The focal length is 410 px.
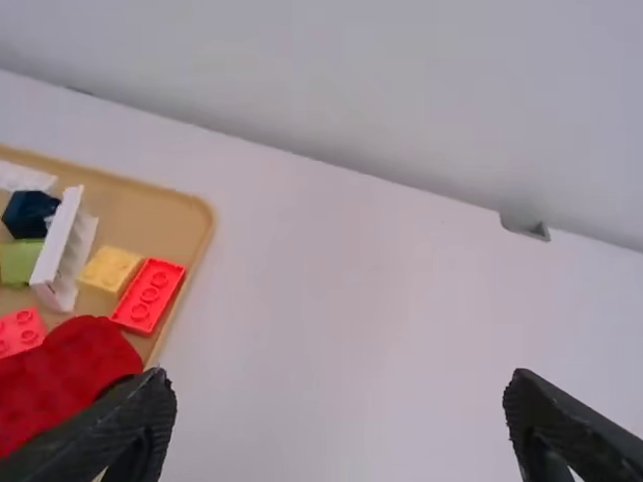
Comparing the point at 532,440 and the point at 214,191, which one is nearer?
the point at 532,440

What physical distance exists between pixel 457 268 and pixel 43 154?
430 millimetres

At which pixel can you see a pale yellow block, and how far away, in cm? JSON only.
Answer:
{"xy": [112, 270], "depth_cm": 31.6}

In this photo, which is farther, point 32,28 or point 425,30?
point 32,28

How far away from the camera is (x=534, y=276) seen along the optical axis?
1.459ft

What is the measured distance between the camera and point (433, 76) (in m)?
0.428

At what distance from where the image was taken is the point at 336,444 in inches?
11.29

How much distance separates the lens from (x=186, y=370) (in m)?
0.298

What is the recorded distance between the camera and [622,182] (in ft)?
1.575

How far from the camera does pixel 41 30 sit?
17.98 inches

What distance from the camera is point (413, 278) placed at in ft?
1.329

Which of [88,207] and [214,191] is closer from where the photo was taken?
[88,207]

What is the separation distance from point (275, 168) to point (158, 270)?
0.622 ft

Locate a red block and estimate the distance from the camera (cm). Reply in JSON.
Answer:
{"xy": [150, 296], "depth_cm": 32.0}

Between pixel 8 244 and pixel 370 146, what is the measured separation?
0.369 meters

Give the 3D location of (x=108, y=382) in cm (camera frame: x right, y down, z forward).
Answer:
(-13.4, 8.9, 25.6)

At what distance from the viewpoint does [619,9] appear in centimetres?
36.1

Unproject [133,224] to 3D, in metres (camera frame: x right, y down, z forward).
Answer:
(-0.171, -0.015, 0.373)

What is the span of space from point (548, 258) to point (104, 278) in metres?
0.465
